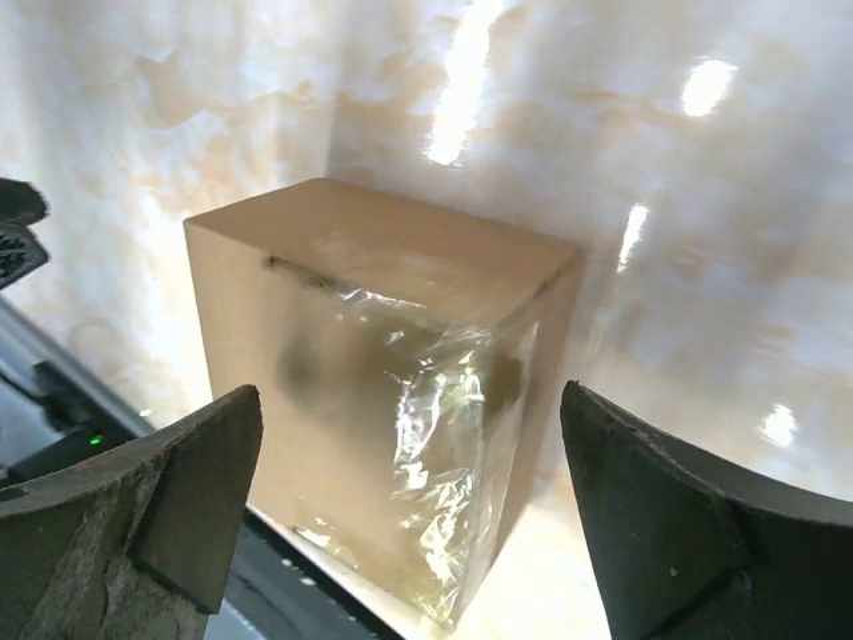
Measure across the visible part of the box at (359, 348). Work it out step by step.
True size ≈ 12.1 cm
Endpoints: (309, 538), (399, 197)
Apparent size = √((399 − 309)² + (538 − 197)²) = 353 px
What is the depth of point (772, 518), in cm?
6.0
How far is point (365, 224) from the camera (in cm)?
15.4
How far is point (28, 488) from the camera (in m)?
0.081
